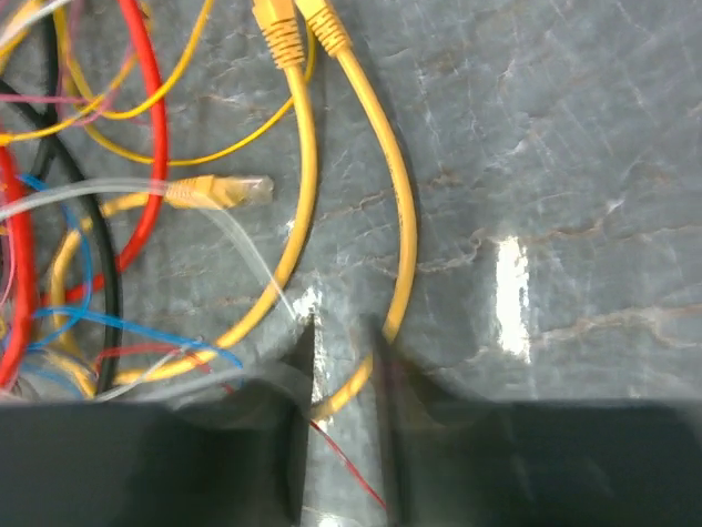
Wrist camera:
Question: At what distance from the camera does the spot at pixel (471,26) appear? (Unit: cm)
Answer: 15.5

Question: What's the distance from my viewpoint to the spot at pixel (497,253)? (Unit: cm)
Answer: 16.1

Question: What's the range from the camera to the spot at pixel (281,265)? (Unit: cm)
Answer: 17.6

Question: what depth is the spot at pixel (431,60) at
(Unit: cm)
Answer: 15.9

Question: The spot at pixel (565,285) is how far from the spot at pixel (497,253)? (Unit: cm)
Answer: 2.6

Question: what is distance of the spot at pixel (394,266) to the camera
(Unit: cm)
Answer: 17.0

